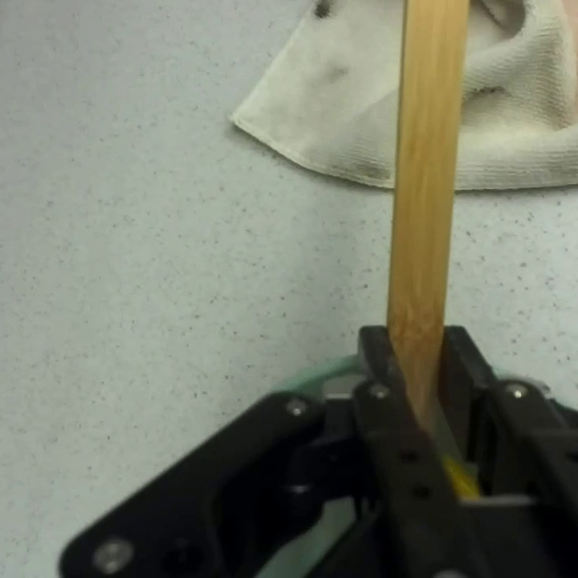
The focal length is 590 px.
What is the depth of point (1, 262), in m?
0.382
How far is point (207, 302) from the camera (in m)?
0.323
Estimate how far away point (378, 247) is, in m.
0.293
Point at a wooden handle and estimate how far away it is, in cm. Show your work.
Position in the image: (422, 119)
Edges: (393, 210), (451, 214)
Apparent size = sqrt((451 - 393)^2 + (214 - 210)^2) = 58 px
Physical size: about 1.6 cm
Distance = focal length * physical size / apparent size = 590 * 1.6 / 58 = 16.3 cm
